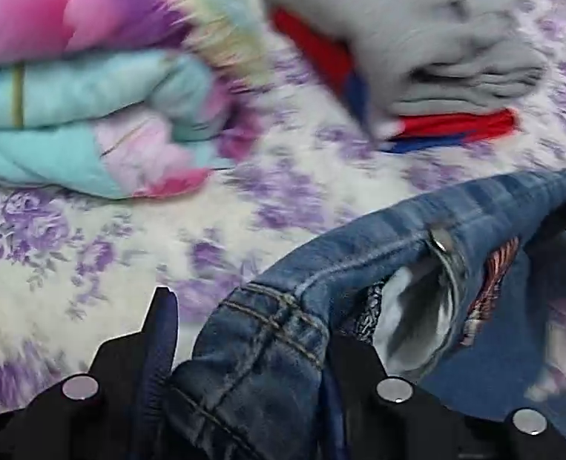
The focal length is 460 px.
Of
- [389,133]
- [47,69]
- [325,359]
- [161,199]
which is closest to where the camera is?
[325,359]

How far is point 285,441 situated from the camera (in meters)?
0.084

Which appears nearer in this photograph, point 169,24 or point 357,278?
point 357,278

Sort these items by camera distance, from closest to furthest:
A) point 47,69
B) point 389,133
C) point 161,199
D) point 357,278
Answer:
point 357,278 < point 47,69 < point 161,199 < point 389,133

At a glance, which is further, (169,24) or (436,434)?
(169,24)

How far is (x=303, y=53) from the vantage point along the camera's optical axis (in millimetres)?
402

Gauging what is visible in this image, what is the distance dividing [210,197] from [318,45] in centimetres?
21.3

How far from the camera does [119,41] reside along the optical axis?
18.3 cm

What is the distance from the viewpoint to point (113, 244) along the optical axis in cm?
21.8

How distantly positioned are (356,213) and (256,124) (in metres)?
0.093

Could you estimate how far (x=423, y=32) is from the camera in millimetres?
307

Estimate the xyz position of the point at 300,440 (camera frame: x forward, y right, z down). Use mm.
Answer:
(86, 4, 43)

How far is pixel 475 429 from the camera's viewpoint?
7.6 cm

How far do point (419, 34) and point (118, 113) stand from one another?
224mm

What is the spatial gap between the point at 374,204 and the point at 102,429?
0.874 feet

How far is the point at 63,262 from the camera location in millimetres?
202

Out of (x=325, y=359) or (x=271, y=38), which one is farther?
(x=271, y=38)

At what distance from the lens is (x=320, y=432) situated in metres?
0.088

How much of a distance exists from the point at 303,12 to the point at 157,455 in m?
0.392

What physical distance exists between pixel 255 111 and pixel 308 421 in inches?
7.44

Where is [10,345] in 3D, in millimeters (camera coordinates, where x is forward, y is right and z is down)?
(168, -116, 53)

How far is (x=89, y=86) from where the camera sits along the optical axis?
19.3 cm

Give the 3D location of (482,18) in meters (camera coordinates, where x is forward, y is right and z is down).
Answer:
(0.348, 0.183, -0.182)
